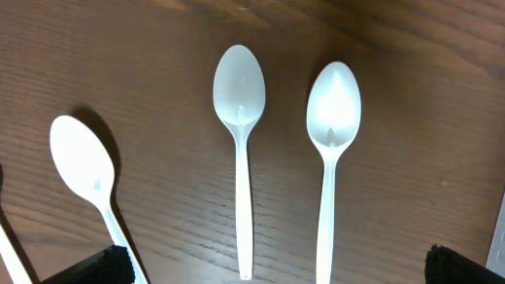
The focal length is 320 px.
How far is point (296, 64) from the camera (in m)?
0.230
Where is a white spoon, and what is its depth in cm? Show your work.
Pixel: (238, 79)
Opposite edges: (238, 45), (238, 270)
Size in the image = 270 − 45 = 225 px
True size ≈ 16.5 cm
Distance = focal length × true size ÷ size in the image = 320 × 16.5 ÷ 225 = 23.5 cm
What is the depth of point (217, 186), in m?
0.232
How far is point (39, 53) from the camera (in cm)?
23.1
